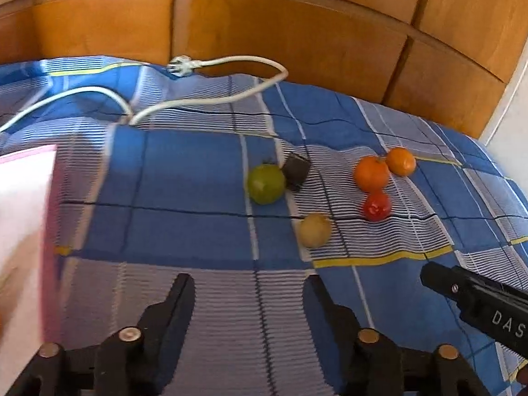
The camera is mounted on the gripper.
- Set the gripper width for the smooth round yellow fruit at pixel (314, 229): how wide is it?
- Probably around 2.7 cm.
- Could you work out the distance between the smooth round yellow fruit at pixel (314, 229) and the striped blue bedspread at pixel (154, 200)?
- I get 12.8 cm.
